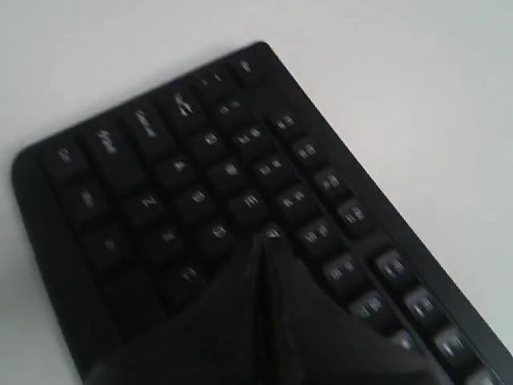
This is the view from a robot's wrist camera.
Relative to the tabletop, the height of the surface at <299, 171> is 18mm.
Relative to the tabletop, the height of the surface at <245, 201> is 19mm.
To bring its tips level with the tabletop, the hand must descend 60mm.
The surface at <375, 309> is 20mm above the tabletop.
